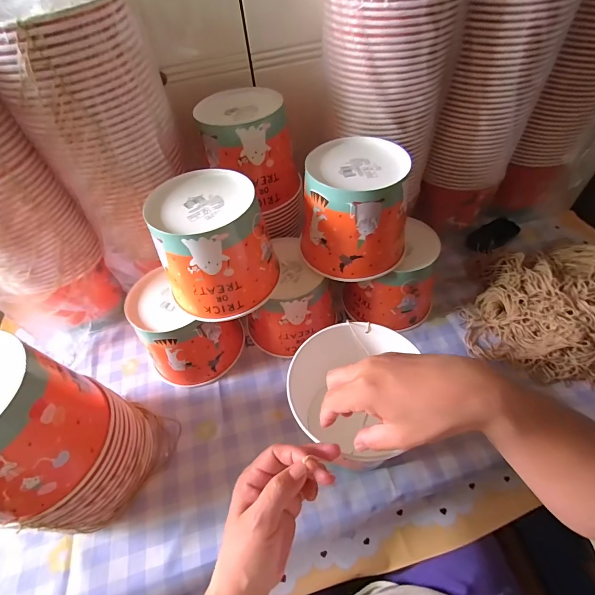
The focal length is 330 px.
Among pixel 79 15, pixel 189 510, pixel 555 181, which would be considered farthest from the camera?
pixel 555 181

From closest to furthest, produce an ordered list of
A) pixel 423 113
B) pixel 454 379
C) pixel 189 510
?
pixel 454 379 < pixel 189 510 < pixel 423 113

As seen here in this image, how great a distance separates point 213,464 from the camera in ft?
1.510

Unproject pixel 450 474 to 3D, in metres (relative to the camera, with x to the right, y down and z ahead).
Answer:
(0.200, 0.232, 0.433)

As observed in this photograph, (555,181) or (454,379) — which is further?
(555,181)

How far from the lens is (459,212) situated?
66.3cm

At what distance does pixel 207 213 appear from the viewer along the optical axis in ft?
1.277

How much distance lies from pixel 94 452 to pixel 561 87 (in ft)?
2.852

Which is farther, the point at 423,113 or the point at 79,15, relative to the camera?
the point at 423,113

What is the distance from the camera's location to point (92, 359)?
1.918ft

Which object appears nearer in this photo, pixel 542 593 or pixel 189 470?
pixel 189 470

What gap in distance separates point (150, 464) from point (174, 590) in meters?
0.145

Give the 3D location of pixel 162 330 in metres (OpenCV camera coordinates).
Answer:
(-0.186, 0.045, 0.453)

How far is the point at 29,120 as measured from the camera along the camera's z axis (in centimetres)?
37.3

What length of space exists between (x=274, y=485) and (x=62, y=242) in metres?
0.457

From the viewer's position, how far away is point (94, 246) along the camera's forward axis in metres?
0.531

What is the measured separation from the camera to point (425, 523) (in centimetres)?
46.2

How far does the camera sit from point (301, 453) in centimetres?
29.0

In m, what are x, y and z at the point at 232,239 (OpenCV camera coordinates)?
(-0.077, -0.069, 0.395)

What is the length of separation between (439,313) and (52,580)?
659 mm

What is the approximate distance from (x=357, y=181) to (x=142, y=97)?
26.8 centimetres

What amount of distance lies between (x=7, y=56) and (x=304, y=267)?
1.303 ft

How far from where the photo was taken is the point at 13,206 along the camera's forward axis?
1.368 feet
